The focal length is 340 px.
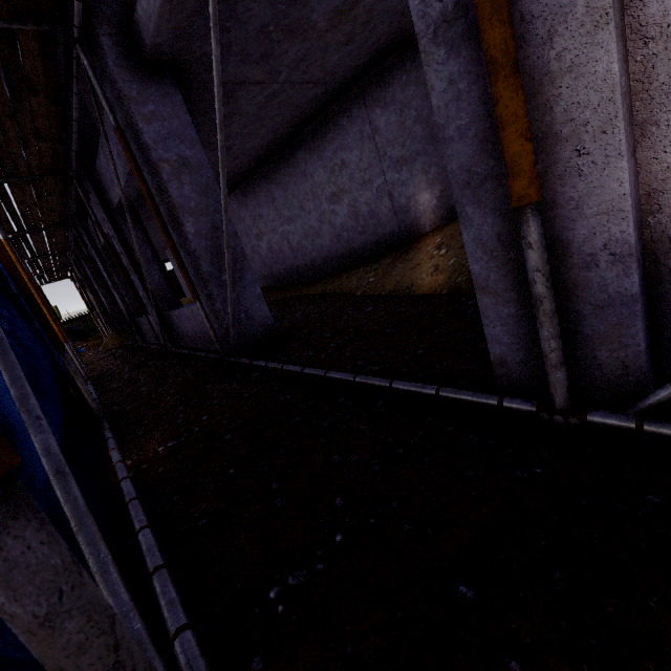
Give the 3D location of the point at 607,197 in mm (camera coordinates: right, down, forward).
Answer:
(936, -474, 1154)

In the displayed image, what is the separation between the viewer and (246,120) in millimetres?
5988

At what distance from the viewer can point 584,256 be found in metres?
1.27

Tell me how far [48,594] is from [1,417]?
1.08 metres

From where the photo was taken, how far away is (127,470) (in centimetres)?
232

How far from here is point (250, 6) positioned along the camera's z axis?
11.2 ft

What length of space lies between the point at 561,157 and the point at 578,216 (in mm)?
218

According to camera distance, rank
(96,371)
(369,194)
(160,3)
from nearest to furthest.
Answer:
(160,3)
(369,194)
(96,371)

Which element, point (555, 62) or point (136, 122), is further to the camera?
point (136, 122)

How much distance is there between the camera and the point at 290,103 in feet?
19.5

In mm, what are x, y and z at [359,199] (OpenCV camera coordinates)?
(511, -2940, 7266)

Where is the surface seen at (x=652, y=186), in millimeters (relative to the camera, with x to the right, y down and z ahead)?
(1108, -522, 1172)

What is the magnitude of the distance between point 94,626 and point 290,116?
7.71 metres

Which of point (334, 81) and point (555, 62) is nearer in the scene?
point (555, 62)

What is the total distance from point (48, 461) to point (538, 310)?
1729mm

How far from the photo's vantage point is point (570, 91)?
3.64ft

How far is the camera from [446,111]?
1.41 metres

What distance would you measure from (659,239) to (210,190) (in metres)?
4.31

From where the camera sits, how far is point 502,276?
1529mm

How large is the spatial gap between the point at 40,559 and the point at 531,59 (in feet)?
5.69

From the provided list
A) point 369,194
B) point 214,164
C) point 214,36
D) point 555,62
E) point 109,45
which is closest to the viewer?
point 555,62

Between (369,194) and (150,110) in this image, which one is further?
(369,194)

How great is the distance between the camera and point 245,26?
3686 mm
